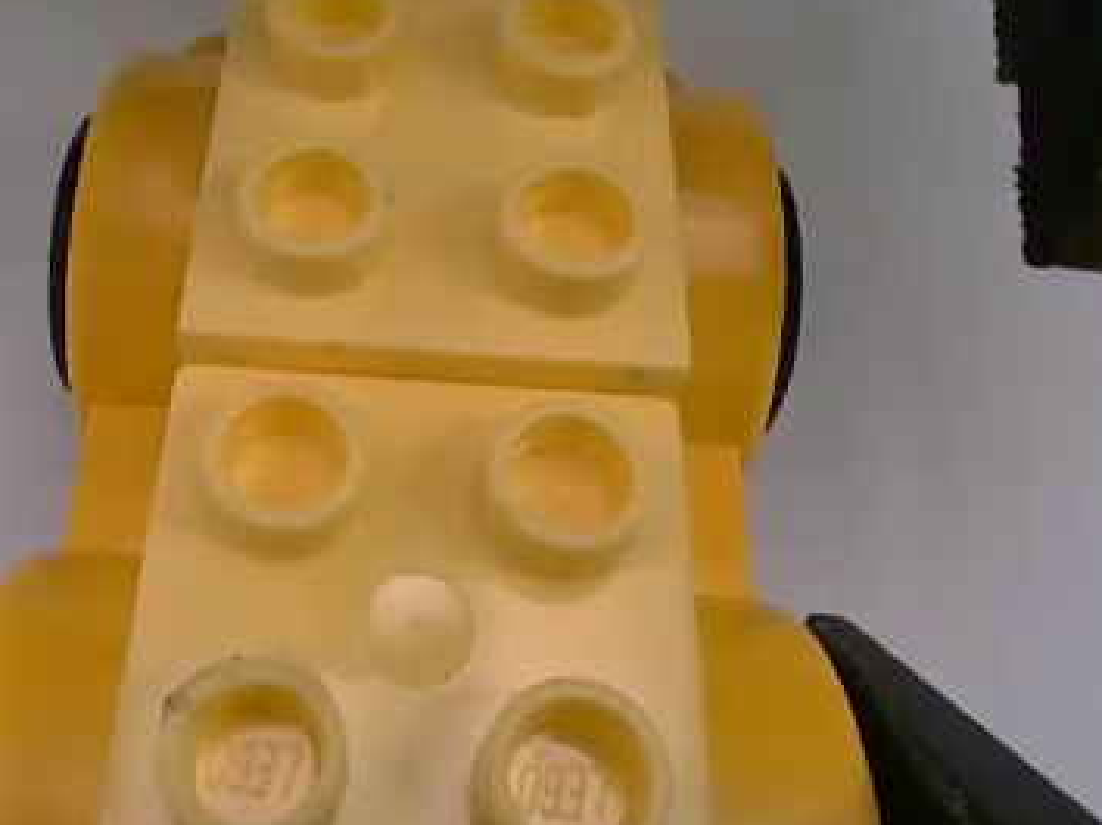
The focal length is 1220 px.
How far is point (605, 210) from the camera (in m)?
0.080
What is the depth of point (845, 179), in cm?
13.7
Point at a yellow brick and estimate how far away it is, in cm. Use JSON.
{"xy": [328, 814], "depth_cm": 5.9}
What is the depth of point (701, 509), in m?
0.089
